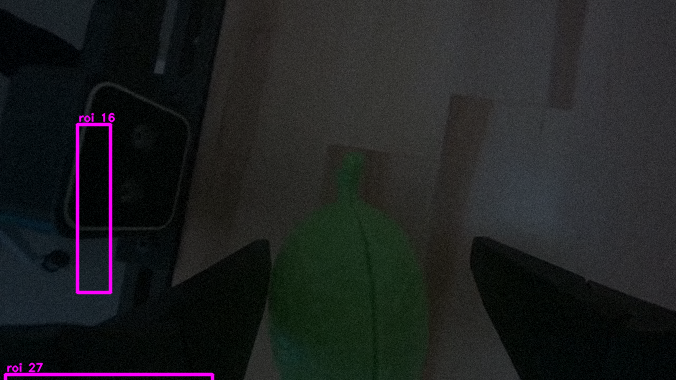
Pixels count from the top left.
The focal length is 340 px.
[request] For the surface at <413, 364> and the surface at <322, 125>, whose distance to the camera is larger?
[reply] The surface at <322, 125>
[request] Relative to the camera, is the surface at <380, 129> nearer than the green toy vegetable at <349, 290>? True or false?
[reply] False
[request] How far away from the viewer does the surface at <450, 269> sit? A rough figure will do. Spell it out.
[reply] Thirteen centimetres
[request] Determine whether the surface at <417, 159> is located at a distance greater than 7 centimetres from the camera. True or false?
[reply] True
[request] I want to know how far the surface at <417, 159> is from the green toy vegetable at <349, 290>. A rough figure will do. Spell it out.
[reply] Six centimetres
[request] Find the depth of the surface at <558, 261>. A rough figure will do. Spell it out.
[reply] Twelve centimetres
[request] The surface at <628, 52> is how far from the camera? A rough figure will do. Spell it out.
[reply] Twelve centimetres
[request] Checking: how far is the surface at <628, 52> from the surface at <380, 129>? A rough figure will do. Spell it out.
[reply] Nine centimetres
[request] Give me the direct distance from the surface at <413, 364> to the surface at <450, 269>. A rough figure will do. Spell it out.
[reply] Four centimetres
